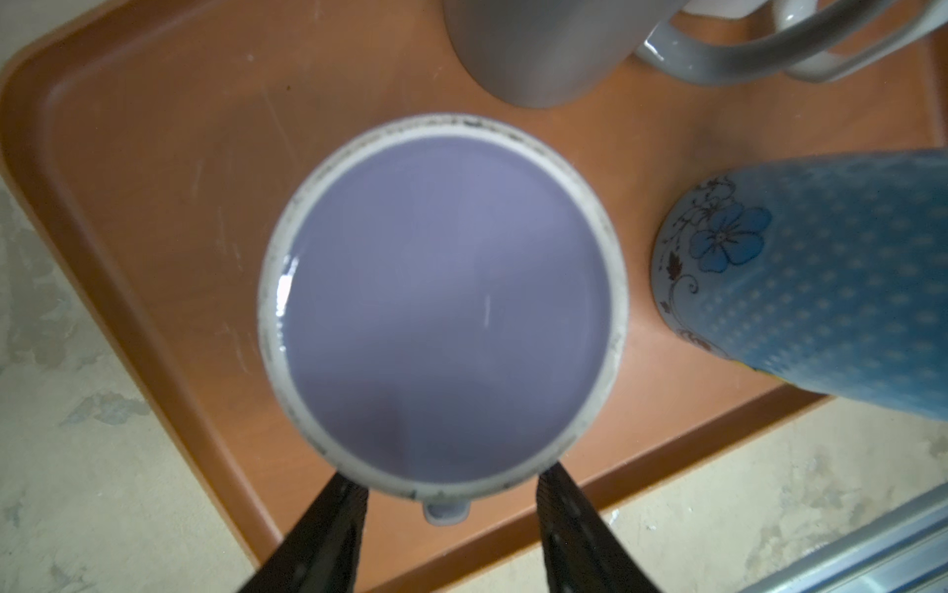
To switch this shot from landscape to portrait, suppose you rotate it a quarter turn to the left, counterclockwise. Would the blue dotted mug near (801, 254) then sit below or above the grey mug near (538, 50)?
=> above
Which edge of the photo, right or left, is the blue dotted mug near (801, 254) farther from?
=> left
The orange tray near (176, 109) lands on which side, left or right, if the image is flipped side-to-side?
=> right
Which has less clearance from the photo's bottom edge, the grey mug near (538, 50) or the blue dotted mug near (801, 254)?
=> the blue dotted mug
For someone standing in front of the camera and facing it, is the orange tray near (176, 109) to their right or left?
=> right
